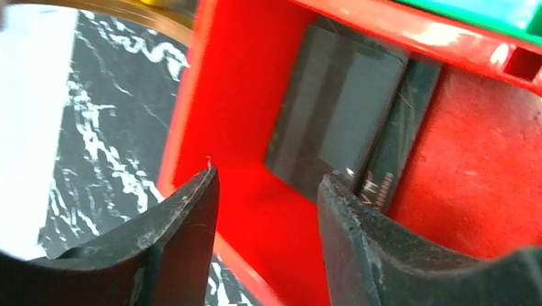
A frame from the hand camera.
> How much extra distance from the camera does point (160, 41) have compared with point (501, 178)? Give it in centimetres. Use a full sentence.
The range offset of point (160, 41) beyond point (501, 178) is 16 centimetres.
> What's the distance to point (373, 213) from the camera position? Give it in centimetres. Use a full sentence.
Point (373, 213) appears at a camera distance of 10 centimetres.
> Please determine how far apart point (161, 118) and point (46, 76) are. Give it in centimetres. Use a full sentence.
The distance of point (161, 118) from point (46, 76) is about 23 centimetres.
